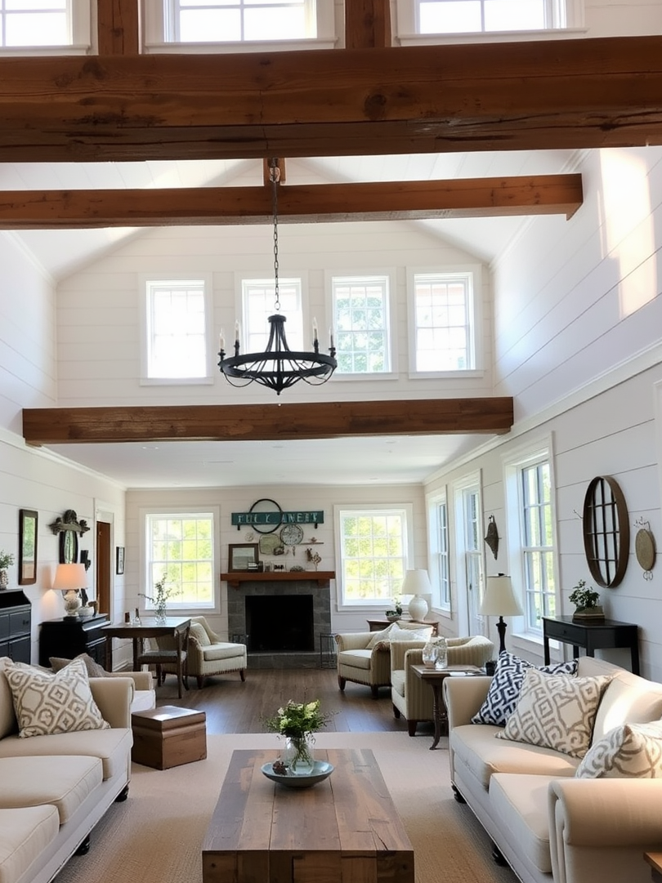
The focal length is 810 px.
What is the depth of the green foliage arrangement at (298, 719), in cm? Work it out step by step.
Endpoints: (271, 718), (330, 718)
Actual size ≈ 28.1 cm
Size in the image = 330 - 271 = 59 px
Depth = focal length · actual size / size in the image = 810 · 28.1 / 59 = 385.8 cm
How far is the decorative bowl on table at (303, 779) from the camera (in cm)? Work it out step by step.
Endpoints: (262, 773), (333, 769)
Actual size ≈ 33.1 cm
Size in the image = √((333 - 262)² + (773 - 769)²) = 71 px
Depth = focal length · actual size / size in the image = 810 · 33.1 / 71 = 377.6 cm
